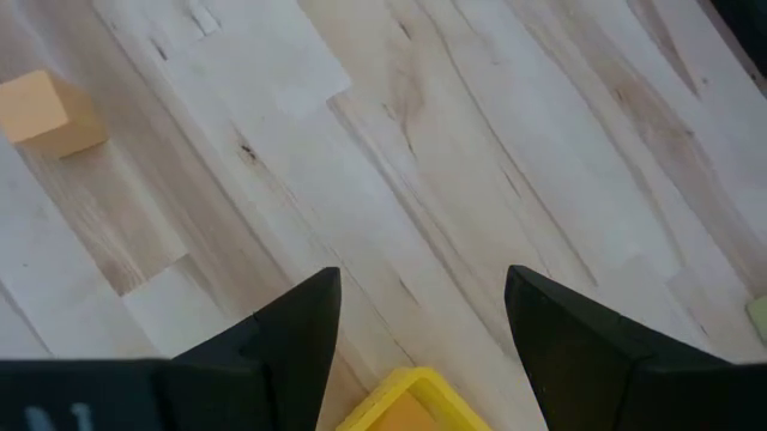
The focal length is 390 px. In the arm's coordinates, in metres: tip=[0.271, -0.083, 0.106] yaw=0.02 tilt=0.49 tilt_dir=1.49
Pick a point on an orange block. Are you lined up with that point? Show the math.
Orange block: pixel (400, 413)
Going straight down, the gripper lands at: (397, 275)
Offset right in the image: about 0.001 m
Offset up in the image: about -0.073 m
Image right, in the arm's axes = (cos(yaw), sin(yaw)) = (cos(0.02), sin(0.02)) = (1.000, 0.020)
Image up, in the arm's axes = (-sin(yaw), cos(yaw)) = (-0.020, 1.000)
Move = offset right * image right + offset up * image up = 0.001 * (1.000, 0.020) + (-0.073) * (-0.020, 1.000) = (0.002, -0.073) m
Goal = tip + move = (0.271, -0.083) + (0.002, -0.073) = (0.273, -0.156) m
Length of the move = sqrt(0.002^2 + (-0.073)^2) = 0.073 m
Lined up (within 0.02 m)? 0.073 >= 0.02, so no
